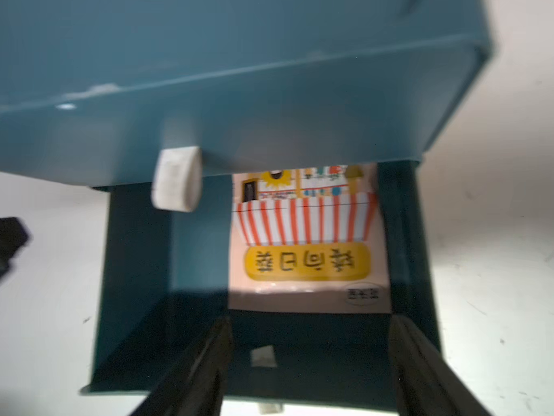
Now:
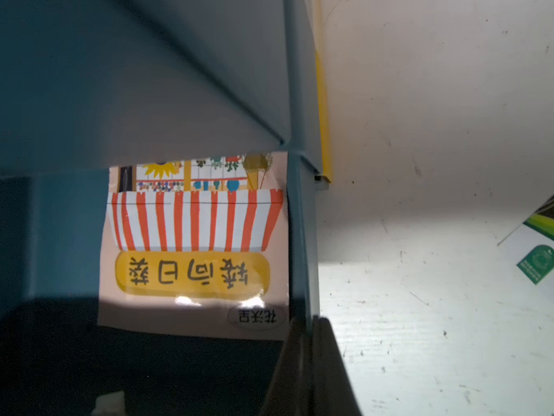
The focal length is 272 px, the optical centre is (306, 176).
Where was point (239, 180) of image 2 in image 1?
[341, 186]
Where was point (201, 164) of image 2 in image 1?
[308, 177]
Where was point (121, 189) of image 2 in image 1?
[245, 200]
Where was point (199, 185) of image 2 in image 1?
[308, 193]
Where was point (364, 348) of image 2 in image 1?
hidden
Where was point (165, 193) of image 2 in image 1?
[282, 200]
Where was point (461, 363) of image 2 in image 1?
[520, 370]
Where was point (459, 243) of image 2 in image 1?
[510, 259]
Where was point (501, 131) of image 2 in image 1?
[541, 162]
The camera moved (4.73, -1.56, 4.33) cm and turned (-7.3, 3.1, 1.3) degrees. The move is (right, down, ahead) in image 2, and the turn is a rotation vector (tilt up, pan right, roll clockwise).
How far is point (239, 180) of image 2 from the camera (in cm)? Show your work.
Match in image 1: (341, 186)
Lens distortion: small
With the camera's turn undone = (341, 186) rotated by (7.3, -3.1, -1.3) degrees = (326, 151)
Shift in x = 326 - 239 = 87 px
Pixels from centre = 326 - 306 = 20 px
Depth = (focal length × move right - pixels from centre × move ahead) / shift = (272 × 4.73 - 20 × 4.33) / 87 = (1286.56 - 86.6) / 87 = 1199.96 / 87 = 13.8 cm
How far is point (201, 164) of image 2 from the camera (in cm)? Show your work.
Match in image 1: (308, 177)
Lens distortion: small
With the camera's turn undone = (308, 177) rotated by (7.3, -3.1, -1.3) degrees = (293, 142)
Shift in x = 293 - 201 = 92 px
Pixels from centre = 293 - 306 = -13 px
Depth = (focal length × move right - pixels from centre × move ahead) / shift = (272 × 4.73 - (-13) × 4.33) / 92 = (1286.56 - (-56.29)) / 92 = 1342.85 / 92 = 14.6 cm
